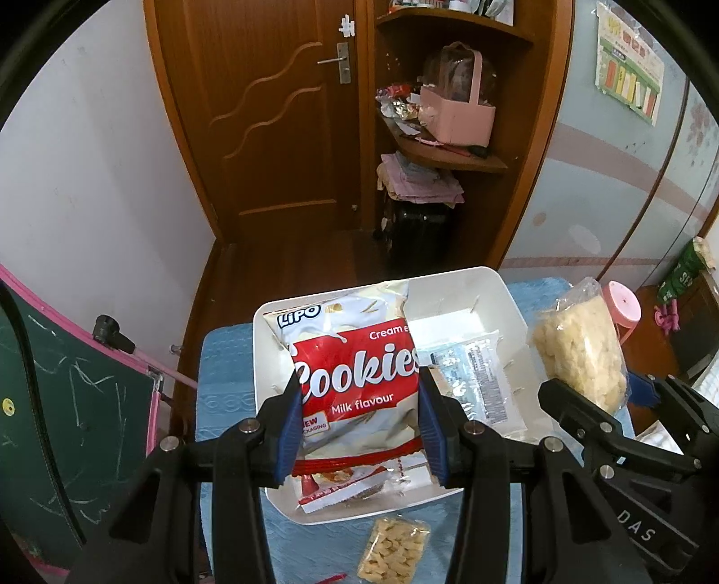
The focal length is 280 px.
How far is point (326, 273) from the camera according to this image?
4.351ft

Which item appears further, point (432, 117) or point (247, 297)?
point (247, 297)

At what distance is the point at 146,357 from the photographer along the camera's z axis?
1.502 feet

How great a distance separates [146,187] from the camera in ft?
2.476

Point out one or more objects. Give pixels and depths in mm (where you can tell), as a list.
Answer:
- green chalkboard (68,404)
- white bin (450,275): 334 mm
- red-white packet (337,490): 205 mm
- flat clear packet (481,382)
- wooden door (279,126): 987 mm

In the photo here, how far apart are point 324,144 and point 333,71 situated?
0.355 metres

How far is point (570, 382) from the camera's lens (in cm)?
10.2

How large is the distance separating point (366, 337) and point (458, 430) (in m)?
0.050

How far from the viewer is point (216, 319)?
3.890 feet

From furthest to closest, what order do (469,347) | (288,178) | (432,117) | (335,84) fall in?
(288,178)
(335,84)
(432,117)
(469,347)

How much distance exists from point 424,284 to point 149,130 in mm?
1177

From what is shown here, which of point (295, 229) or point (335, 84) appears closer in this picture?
point (335, 84)

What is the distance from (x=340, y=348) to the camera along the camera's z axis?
0.105 m

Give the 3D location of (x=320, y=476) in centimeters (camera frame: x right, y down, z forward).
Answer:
(-3.2, 14.8, 20.3)

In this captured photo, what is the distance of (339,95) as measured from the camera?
35.37 inches

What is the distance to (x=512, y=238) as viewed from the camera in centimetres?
79.4

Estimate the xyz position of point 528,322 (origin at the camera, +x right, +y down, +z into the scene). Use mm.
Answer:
(274, 29, 381)

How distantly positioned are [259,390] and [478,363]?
25.2 cm
